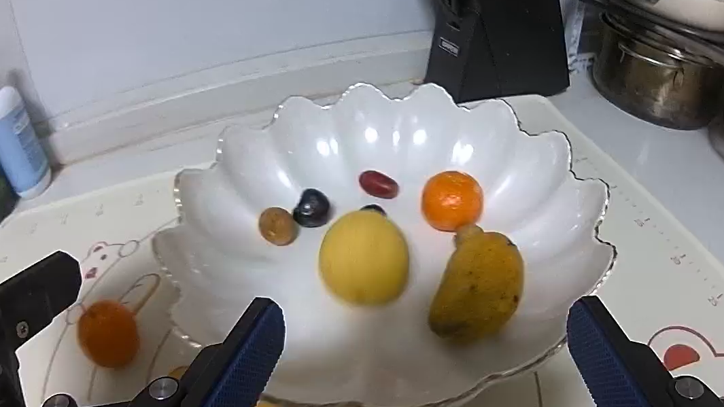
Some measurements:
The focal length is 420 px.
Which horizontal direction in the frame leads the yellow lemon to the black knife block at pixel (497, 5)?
right
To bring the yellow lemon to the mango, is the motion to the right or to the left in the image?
right
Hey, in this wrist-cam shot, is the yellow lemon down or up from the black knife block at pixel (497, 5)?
down
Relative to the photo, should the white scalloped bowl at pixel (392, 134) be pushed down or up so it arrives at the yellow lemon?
down
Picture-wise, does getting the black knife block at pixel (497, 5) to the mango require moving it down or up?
down
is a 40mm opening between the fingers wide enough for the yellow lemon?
no
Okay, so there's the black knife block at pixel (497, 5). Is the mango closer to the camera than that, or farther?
closer
